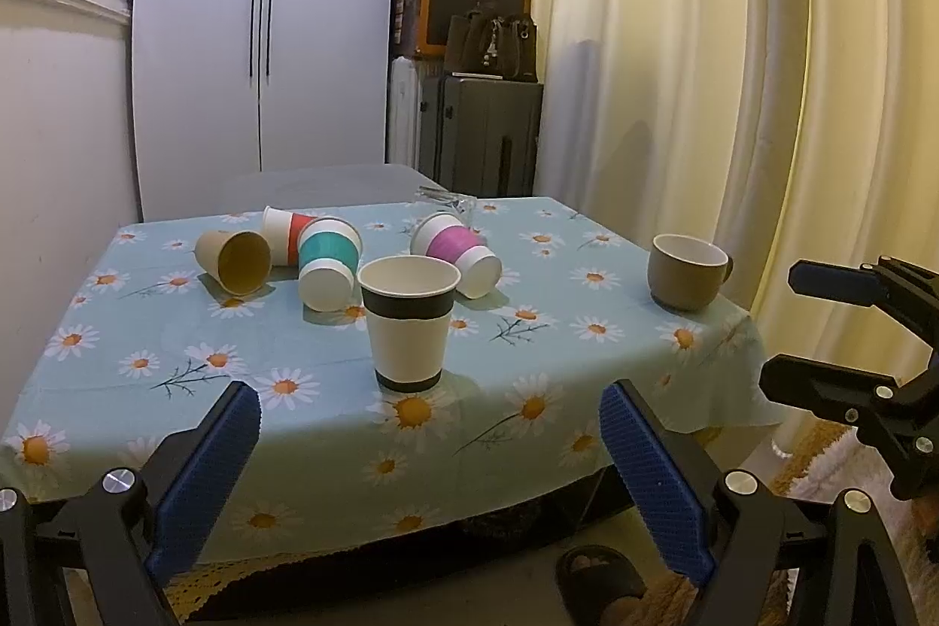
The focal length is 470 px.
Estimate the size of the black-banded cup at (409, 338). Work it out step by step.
Actual size ≈ 10.7 cm
Edge pixels: (409, 255), (409, 392)
Size in the image = 392 - 255 = 137 px
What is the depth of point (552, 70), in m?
1.342
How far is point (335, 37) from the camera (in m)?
1.576
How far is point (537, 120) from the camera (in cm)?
143.5
